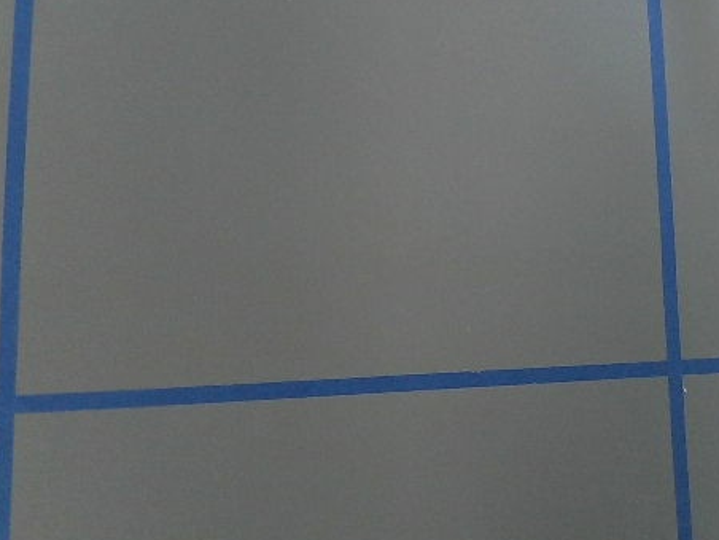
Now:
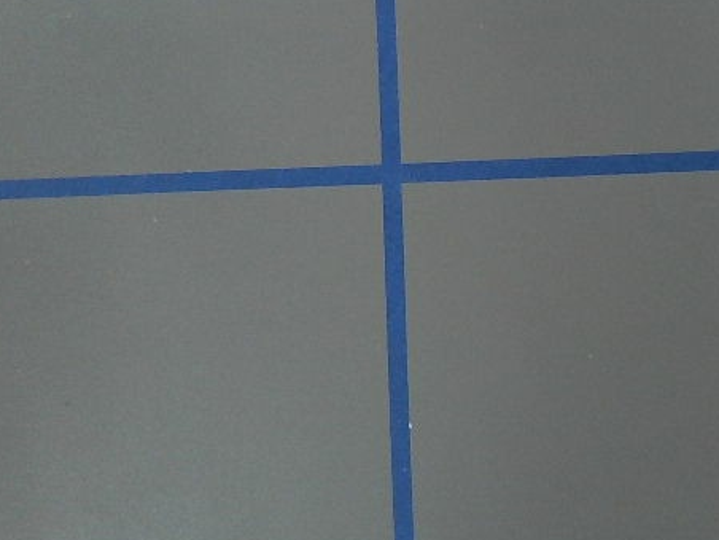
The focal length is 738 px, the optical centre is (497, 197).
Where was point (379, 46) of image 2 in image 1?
[4, 286]
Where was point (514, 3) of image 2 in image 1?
[136, 251]
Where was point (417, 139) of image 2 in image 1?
[33, 374]
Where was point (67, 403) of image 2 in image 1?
out of view
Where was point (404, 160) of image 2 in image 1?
[19, 392]
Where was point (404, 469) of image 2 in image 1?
out of view
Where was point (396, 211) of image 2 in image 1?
[10, 438]
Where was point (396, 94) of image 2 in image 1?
[18, 330]
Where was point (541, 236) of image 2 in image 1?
[149, 459]
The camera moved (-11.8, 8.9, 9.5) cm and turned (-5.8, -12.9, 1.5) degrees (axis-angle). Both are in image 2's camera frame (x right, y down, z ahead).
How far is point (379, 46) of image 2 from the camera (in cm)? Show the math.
Match in image 1: (4, 286)
Lens distortion: small
Corrected for the turn = (4, 286) rotated by (5.8, 12.9, -1.5) degrees = (220, 214)
Disparity in y = 214 - 46 = 168 px
Pixels from centre = 214 - 197 = 17 px
Depth = (focal length · move down - pixels from centre · move ahead) / disparity = (738 · 8.9 - 17 · 9.5) / 168 = (6568.2 - 161.5) / 168 = 6406.7 / 168 = 38.1 cm
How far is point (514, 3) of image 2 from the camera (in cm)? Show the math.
Match in image 1: (136, 251)
Lens distortion: small
Corrected for the turn = (136, 251) rotated by (5.8, 12.9, -1.5) degrees = (326, 181)
Disparity in x = 326 - 514 = -188 px
Pixels from centre = 326 - 497 = -171 px
Depth = (focal length · move right - pixels from centre · move ahead) / disparity = (738 · (-11.8) - (-171) · 9.5) / (-188) = (-8708.4 - (-1624.5)) / (-188) = -7083.9 / (-188) = 37.7 cm
